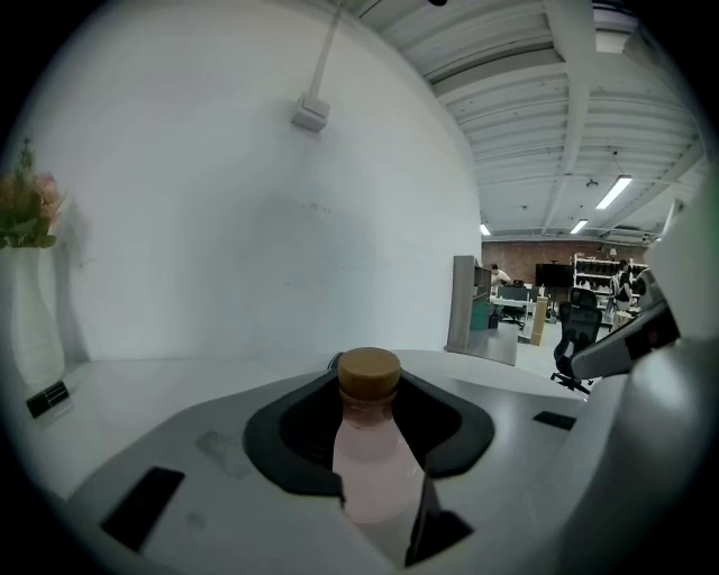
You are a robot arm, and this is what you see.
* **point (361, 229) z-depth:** 47.3 cm
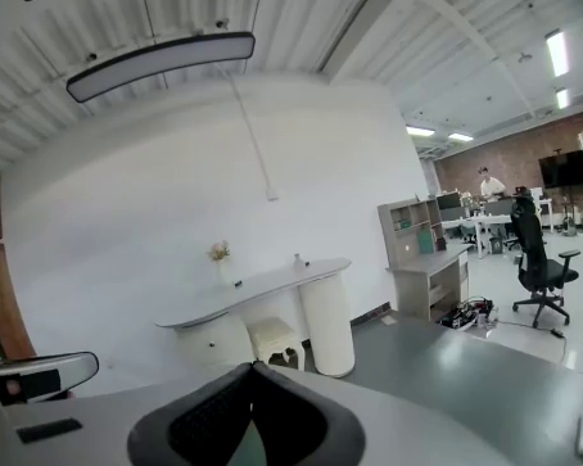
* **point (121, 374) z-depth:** 89.8 cm
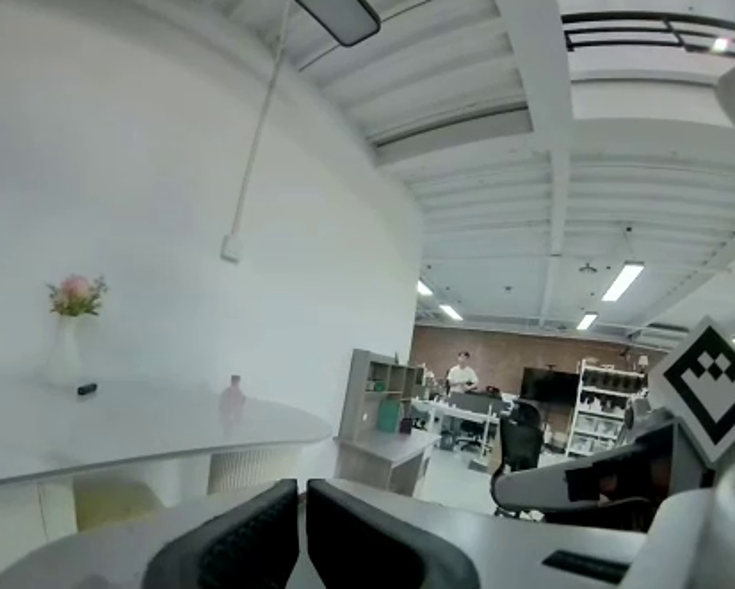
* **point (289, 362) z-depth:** 122.8 cm
